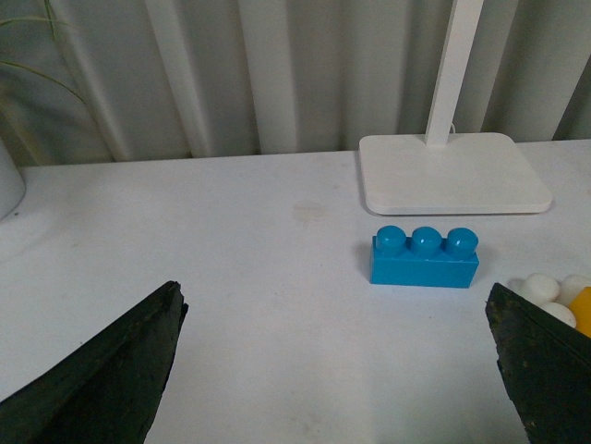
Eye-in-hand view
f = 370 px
How far off is the yellow block @ <582, 310> from whoever took this picture? Answer: 304 mm
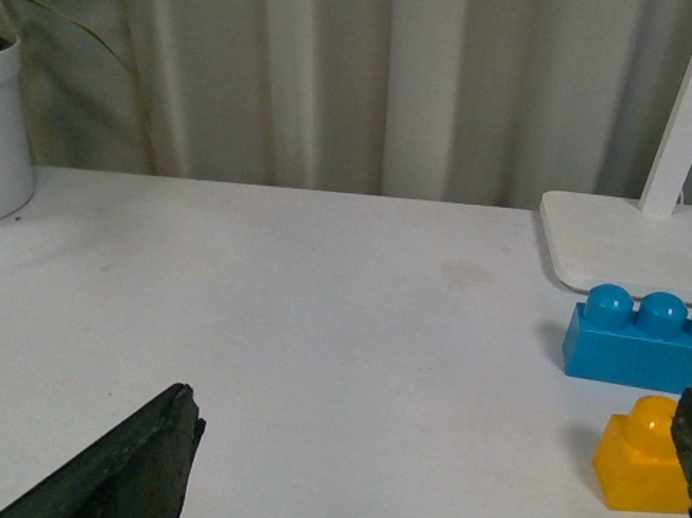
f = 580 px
How far off is point <682, 116> from whoever took this picture? Answer: 513 mm
